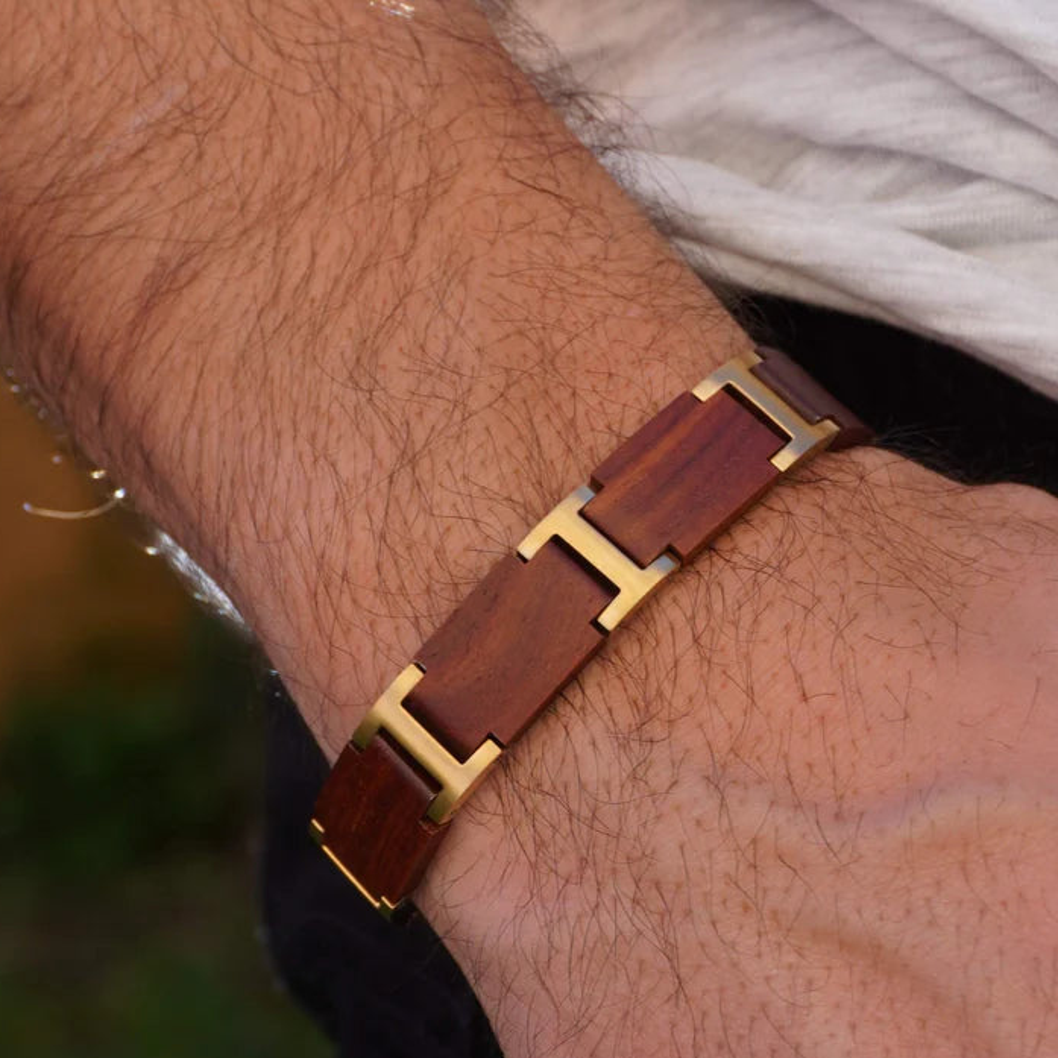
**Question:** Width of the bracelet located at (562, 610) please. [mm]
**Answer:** 12 mm

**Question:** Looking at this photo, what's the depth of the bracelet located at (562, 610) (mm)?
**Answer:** 221 mm

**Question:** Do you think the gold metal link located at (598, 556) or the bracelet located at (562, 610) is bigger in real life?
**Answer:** the bracelet

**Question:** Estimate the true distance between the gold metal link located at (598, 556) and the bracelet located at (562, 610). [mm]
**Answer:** 7 mm

